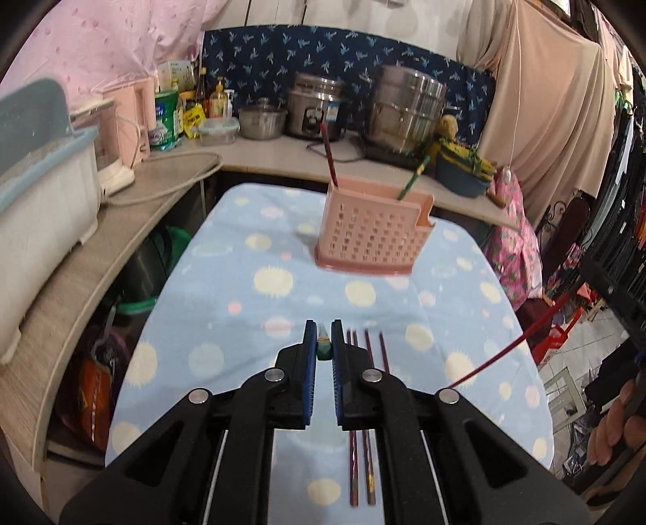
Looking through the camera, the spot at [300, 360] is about 8.7 centimetres away.
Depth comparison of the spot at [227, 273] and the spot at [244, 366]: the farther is the spot at [227, 273].
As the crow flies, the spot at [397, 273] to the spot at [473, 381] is 23.7 centimetres.
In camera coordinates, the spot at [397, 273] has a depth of 44.3 centimetres.
